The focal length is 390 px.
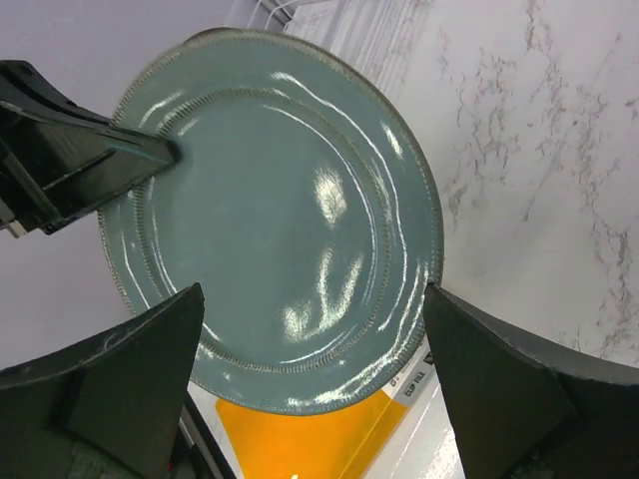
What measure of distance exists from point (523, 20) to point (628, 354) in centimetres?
34.3

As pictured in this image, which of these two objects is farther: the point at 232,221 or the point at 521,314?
the point at 521,314

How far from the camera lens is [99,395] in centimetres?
7.9

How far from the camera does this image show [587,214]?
1.040 feet

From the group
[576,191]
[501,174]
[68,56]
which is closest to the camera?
[576,191]

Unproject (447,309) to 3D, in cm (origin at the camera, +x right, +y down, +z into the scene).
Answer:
(4.1, 2.2, 12.2)

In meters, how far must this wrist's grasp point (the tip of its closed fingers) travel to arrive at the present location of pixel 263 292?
0.083

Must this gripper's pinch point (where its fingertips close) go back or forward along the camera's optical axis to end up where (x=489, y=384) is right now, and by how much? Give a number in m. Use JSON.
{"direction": "back", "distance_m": 0.056}

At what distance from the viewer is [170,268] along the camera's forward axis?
253 mm

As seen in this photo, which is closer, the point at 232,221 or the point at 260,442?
the point at 232,221

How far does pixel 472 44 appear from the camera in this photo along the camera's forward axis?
1.462ft

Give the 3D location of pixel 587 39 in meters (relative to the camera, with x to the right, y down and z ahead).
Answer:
(0.250, -0.187, 0.358)

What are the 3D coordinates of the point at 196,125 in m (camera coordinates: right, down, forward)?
(-0.070, -0.066, 0.224)

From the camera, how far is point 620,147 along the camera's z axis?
315 mm

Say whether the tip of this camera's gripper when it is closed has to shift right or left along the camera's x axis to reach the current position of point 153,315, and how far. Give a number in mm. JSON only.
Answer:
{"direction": "left", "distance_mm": 45}

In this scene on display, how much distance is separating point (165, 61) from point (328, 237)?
12.9cm

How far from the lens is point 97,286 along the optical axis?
0.774 m

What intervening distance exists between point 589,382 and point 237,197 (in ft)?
0.630

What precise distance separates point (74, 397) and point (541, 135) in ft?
1.333

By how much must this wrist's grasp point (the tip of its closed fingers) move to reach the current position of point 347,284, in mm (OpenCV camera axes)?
(18, 2, 53)

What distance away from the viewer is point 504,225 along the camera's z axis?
361 millimetres

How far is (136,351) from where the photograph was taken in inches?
3.72

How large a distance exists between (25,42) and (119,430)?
72.3cm

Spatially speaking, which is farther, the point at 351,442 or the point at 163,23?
the point at 163,23

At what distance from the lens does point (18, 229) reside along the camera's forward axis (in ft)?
0.723

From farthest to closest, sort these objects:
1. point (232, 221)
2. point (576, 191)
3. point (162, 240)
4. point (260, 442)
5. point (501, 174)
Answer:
point (260, 442)
point (501, 174)
point (576, 191)
point (162, 240)
point (232, 221)

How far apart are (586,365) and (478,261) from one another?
31.1cm
